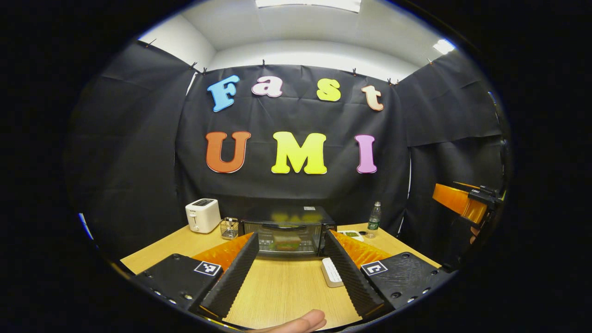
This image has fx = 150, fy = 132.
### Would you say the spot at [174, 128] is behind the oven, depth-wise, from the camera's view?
Yes

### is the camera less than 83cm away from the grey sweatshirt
This image doesn't seem to have a grey sweatshirt in it.

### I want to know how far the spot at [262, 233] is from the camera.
44.6cm

